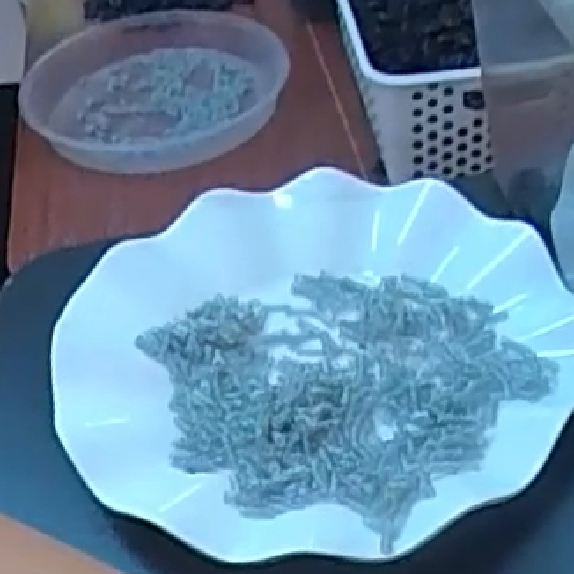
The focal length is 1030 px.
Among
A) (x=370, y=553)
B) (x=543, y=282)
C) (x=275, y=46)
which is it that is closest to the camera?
(x=370, y=553)

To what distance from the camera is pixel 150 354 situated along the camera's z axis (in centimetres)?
38.6

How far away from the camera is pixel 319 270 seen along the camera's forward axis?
416 mm

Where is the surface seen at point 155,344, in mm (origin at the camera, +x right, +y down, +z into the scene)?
(-49, 21, 387)

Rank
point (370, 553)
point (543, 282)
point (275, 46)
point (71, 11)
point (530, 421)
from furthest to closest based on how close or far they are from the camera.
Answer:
1. point (71, 11)
2. point (275, 46)
3. point (543, 282)
4. point (530, 421)
5. point (370, 553)

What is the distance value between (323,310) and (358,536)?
11.7 centimetres

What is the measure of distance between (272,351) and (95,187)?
0.569m

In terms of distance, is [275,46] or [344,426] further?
[275,46]

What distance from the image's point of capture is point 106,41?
101.9 centimetres

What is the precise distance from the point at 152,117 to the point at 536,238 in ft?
2.018

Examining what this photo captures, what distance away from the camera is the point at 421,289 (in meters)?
0.403

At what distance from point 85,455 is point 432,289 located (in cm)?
14.8

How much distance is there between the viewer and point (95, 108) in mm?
966

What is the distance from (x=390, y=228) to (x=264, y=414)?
0.359ft

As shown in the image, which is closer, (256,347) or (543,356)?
(543,356)

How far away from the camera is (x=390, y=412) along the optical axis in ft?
1.161

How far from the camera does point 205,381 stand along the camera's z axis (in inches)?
14.82

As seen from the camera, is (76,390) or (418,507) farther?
(76,390)

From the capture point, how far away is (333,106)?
3.863 ft

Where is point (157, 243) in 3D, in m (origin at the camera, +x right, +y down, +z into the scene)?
(-0.052, -0.017, 0.420)

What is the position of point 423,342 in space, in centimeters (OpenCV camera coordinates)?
(5.1, 2.1, 38.3)

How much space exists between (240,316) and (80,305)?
6.1 cm

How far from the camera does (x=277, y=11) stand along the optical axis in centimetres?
112.7
